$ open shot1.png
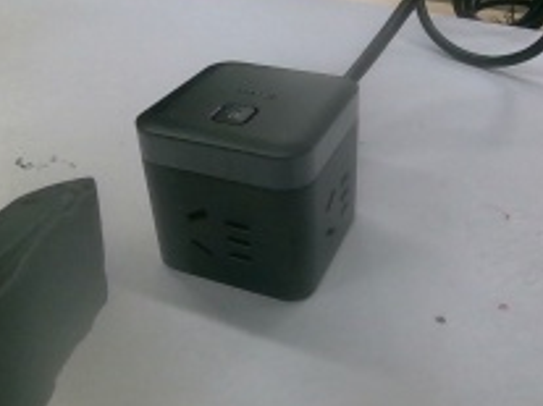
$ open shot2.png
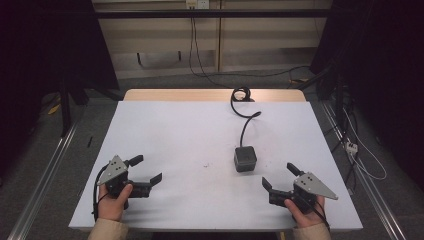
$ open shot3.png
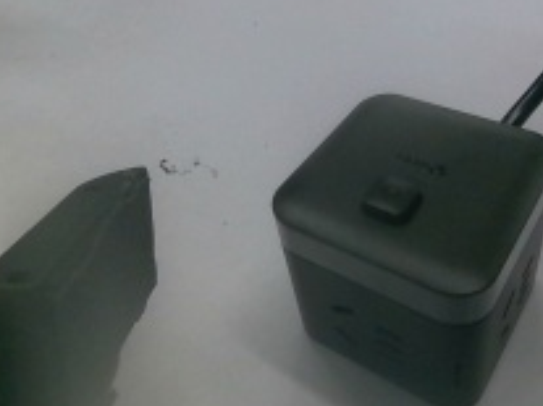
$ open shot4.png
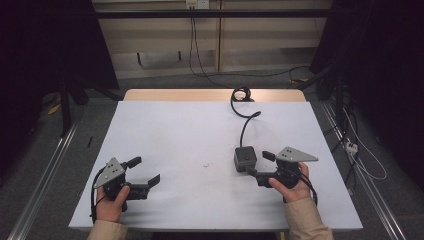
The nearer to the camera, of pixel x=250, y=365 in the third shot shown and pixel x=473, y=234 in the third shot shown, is pixel x=473, y=234 in the third shot shown.
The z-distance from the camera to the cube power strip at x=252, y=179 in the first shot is 16.6 cm.
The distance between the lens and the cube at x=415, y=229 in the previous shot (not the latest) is 13.1 cm.
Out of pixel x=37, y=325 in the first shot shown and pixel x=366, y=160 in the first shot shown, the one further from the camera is pixel x=366, y=160 in the first shot shown.
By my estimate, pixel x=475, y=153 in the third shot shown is 14.4 cm from the camera.
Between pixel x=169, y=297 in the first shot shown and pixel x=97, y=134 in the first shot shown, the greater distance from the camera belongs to pixel x=97, y=134 in the first shot shown.
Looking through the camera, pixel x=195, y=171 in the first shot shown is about 17.4 cm away.
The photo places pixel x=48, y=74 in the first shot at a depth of 35.9 cm.
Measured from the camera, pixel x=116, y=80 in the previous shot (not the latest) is 31.9 cm away.
